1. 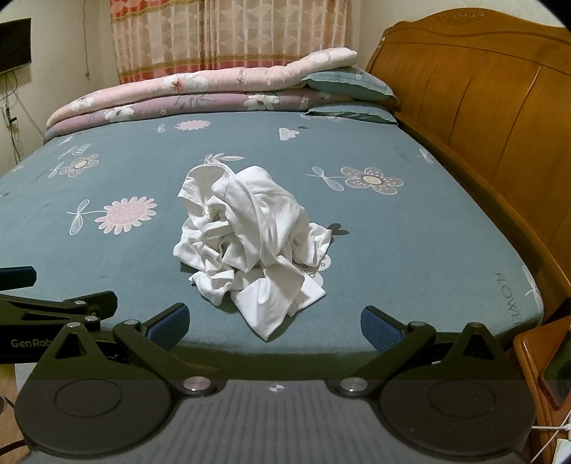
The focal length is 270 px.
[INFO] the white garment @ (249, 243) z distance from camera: 0.329 m
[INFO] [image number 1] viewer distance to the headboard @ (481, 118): 0.531 m
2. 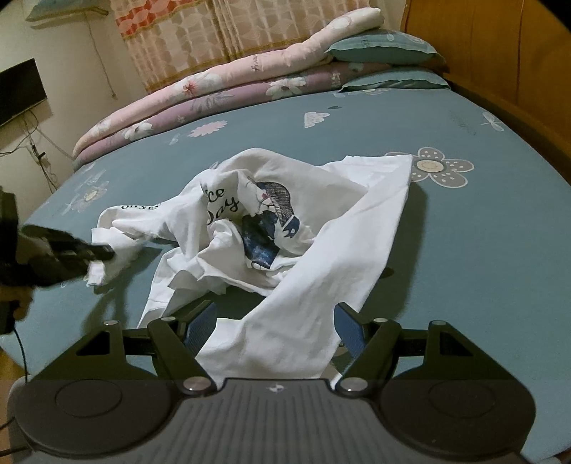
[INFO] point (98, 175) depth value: 0.890 m
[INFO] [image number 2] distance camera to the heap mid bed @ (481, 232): 0.256 m
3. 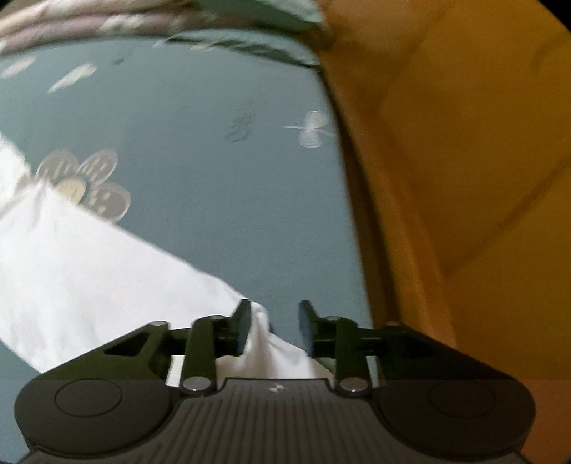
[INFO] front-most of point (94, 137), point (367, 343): point (367, 343)
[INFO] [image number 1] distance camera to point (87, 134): 1.035 m
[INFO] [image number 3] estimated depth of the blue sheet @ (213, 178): 0.258 m
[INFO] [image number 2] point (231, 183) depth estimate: 0.243 m
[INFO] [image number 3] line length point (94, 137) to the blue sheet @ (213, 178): 0.176 m
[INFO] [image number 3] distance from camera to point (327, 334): 0.094 m
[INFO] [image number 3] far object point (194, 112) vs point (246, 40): point (246, 40)
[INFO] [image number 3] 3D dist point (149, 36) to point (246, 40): 0.316 m
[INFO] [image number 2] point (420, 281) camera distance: 0.238 m
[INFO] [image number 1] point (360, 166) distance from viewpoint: 0.693 m
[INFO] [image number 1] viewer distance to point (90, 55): 1.665 m
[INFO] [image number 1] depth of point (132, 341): 0.074 m
